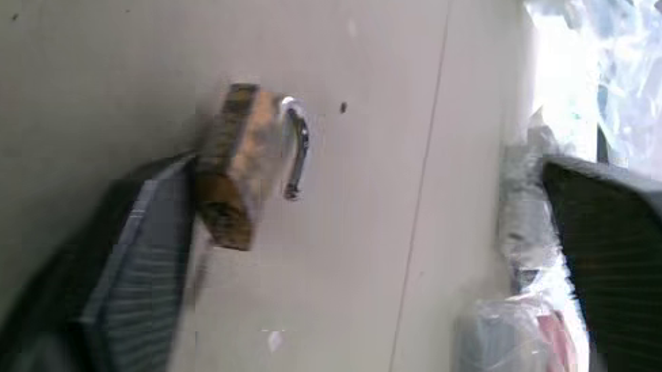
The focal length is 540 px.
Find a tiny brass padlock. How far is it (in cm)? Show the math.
Location: (257, 125)
Opposite edges: (223, 245), (277, 94)
Apparent size = √((277 - 223)² + (245 - 94)²) = 160 px
Physical size ≈ 3.0 cm
Depth = focal length · physical size / apparent size = 540 · 3.0 / 160 = 10.1 cm
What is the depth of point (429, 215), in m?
0.264
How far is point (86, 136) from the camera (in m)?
0.087
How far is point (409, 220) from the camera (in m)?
0.240
